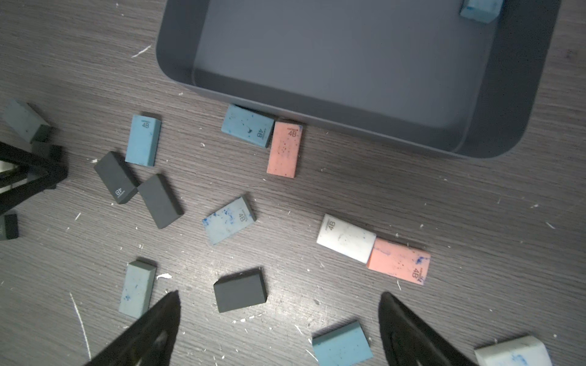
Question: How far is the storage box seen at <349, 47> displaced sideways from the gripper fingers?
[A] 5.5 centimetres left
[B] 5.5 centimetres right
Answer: [B] 5.5 centimetres right

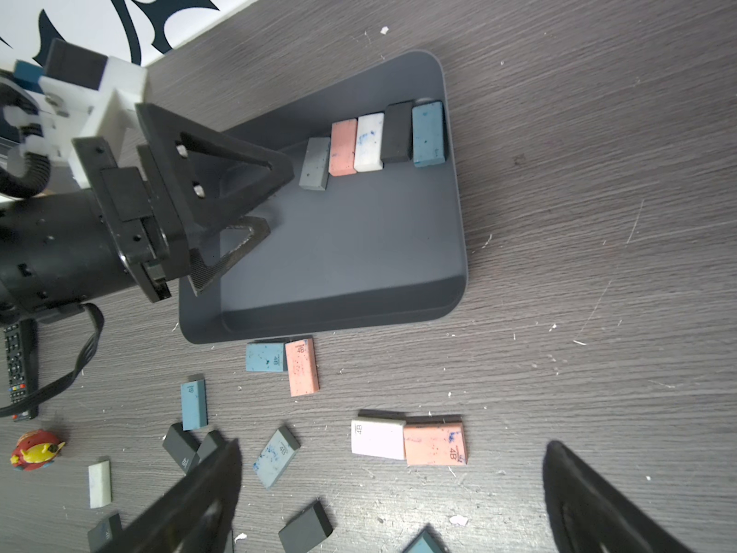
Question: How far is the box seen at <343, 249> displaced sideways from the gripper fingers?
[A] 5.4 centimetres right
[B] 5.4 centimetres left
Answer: [B] 5.4 centimetres left

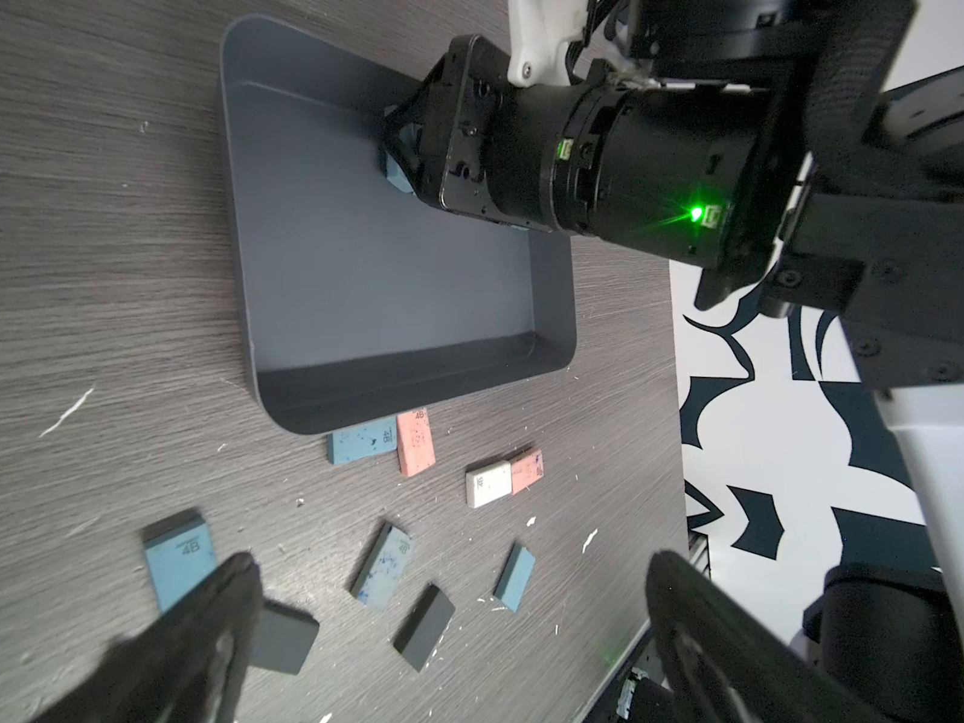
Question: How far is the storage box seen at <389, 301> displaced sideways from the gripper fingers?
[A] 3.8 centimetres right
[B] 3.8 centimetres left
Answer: [B] 3.8 centimetres left

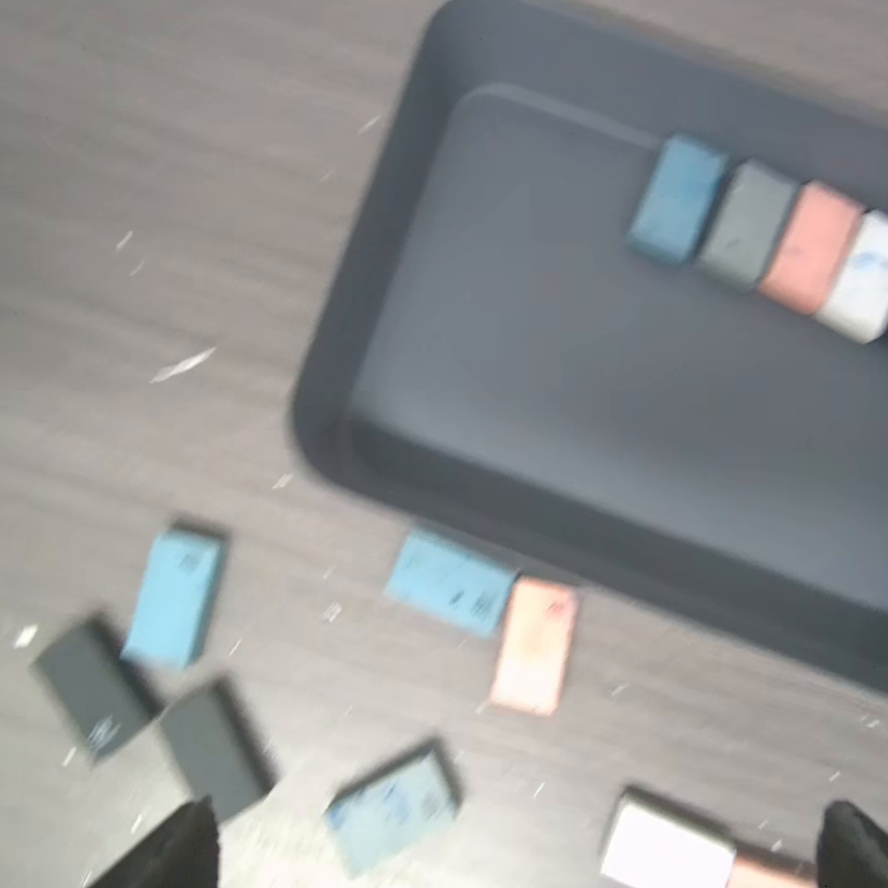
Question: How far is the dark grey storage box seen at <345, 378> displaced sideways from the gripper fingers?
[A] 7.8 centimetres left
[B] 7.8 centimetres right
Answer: [A] 7.8 centimetres left

